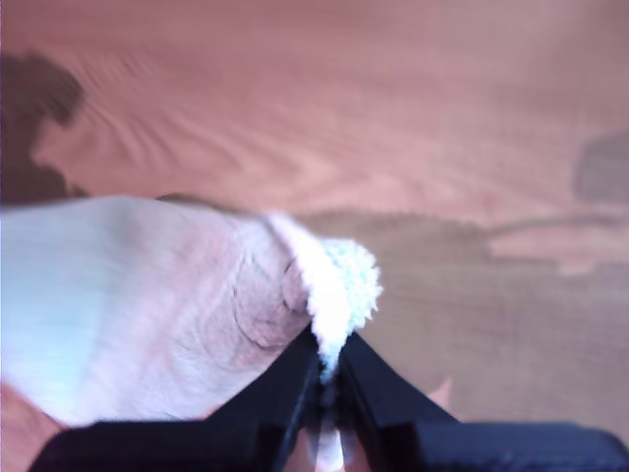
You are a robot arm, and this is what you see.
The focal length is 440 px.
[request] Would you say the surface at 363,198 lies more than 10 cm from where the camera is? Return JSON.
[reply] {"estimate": true}
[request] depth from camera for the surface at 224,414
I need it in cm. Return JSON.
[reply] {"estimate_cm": 7.8}
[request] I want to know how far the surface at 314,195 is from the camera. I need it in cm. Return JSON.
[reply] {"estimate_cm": 21.6}
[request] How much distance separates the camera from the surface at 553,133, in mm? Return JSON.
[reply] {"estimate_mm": 182}
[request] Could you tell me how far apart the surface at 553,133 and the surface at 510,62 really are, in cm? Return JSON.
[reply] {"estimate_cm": 3.7}
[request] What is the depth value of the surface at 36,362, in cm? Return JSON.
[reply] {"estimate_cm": 24.9}
